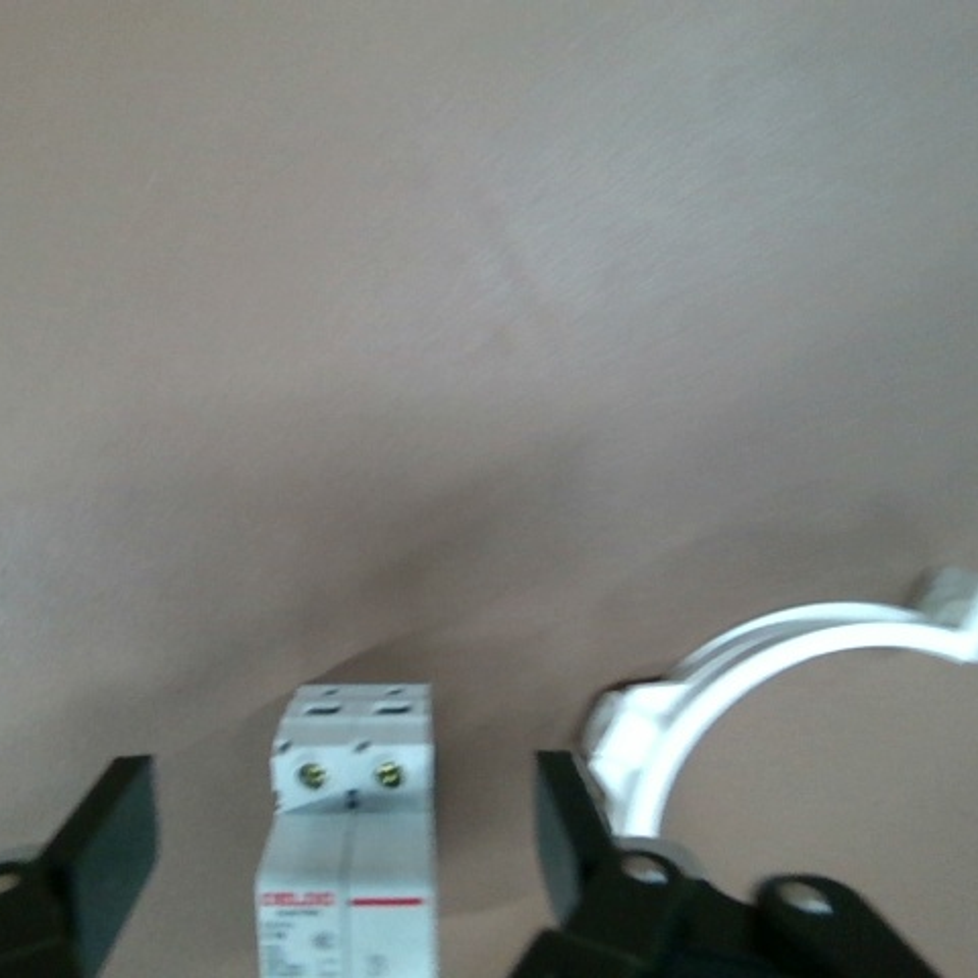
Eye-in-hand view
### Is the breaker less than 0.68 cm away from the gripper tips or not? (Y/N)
N

